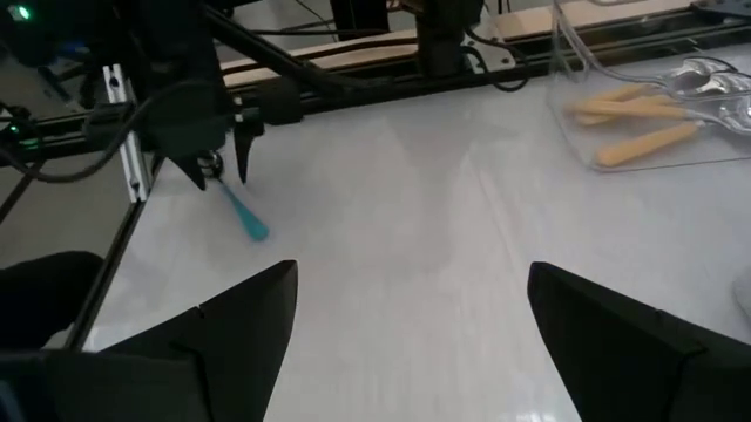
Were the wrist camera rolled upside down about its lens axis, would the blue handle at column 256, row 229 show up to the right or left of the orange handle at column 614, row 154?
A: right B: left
A: right
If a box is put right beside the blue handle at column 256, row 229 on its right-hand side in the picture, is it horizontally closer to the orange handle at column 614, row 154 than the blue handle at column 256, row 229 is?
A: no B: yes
B: yes
